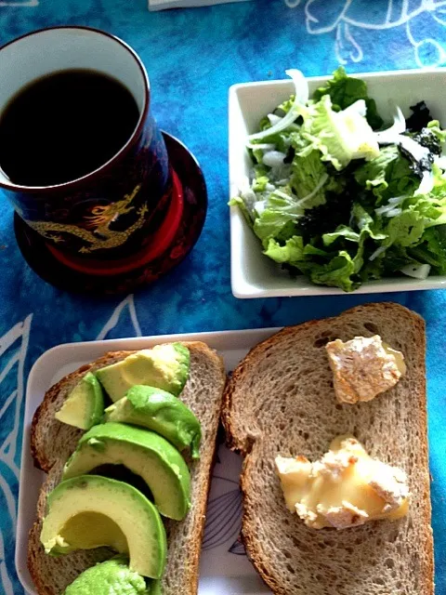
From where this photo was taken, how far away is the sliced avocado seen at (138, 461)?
approx. 41.4 centimeters
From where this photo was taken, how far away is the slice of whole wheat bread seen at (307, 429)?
approx. 44.9 centimeters
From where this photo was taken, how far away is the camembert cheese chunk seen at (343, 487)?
approx. 41.8 centimeters
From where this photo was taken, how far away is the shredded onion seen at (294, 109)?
approx. 46.2 centimeters
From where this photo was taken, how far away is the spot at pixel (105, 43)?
approx. 40.8 centimeters
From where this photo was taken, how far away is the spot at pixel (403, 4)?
approx. 51.4 centimeters
